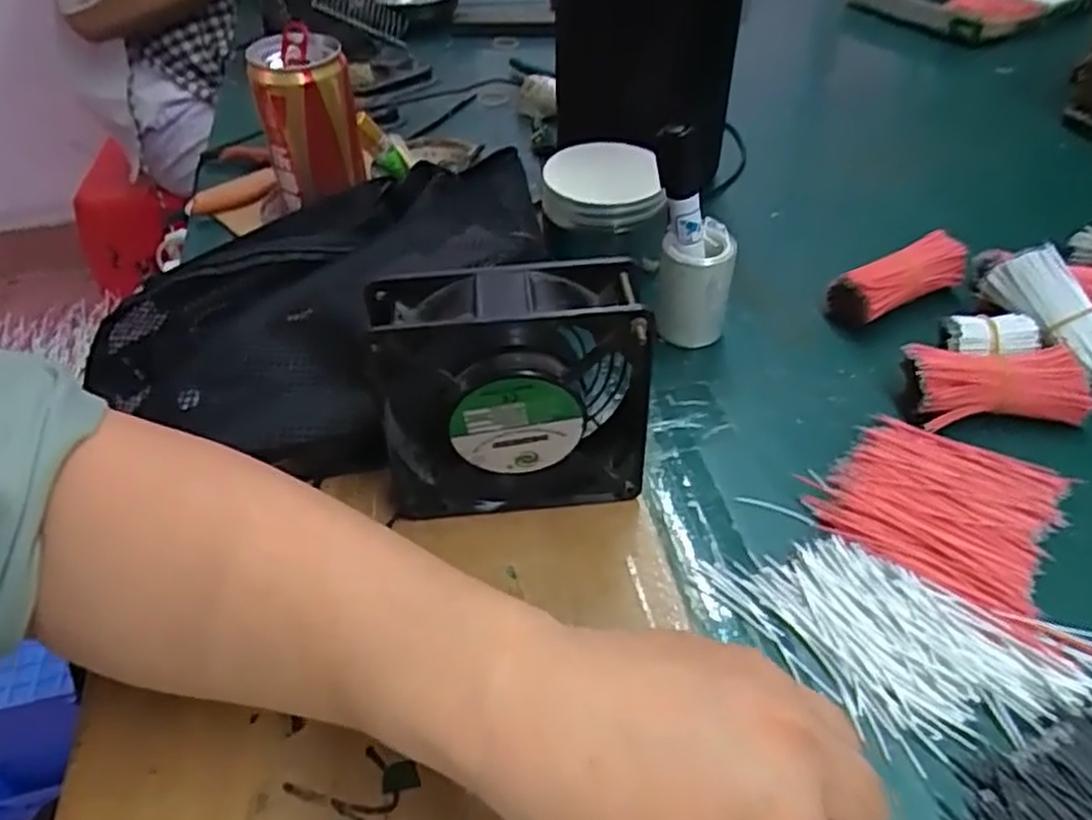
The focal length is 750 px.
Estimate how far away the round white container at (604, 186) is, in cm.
50.1
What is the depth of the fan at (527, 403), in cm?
35.2
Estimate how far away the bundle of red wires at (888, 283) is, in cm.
47.9
